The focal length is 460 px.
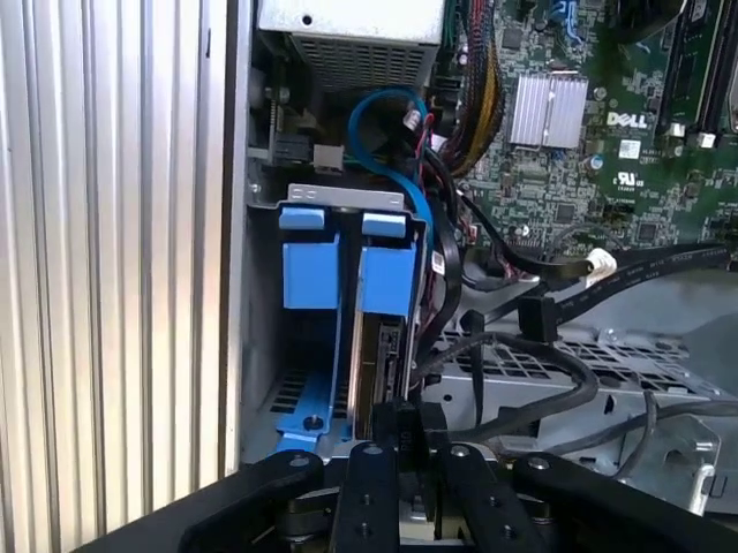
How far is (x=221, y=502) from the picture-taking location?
0.293 ft

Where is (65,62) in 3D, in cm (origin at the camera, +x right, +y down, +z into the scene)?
(-21.0, -15.1, 31.1)

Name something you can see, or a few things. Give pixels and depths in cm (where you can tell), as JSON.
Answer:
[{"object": "blue cable", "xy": [354, 125]}, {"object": "disk", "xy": [386, 283], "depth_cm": 17.8}]

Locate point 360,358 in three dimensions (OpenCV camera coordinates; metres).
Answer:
(-0.004, 0.033, 0.192)

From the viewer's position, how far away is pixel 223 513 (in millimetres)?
86

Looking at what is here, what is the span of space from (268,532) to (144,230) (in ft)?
0.94

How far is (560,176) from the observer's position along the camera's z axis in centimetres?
30.0

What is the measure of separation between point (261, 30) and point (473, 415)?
20.8cm

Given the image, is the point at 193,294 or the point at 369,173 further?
the point at 193,294

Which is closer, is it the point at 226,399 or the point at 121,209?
the point at 226,399

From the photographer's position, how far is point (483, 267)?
31.5cm

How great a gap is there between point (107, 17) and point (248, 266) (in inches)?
9.87

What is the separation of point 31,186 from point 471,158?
31.0 cm

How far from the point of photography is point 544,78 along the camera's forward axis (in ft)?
0.93

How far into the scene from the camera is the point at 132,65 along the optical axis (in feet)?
1.02

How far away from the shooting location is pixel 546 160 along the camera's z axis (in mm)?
298

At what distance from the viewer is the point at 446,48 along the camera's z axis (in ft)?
0.89

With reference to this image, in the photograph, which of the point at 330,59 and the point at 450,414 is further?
the point at 450,414
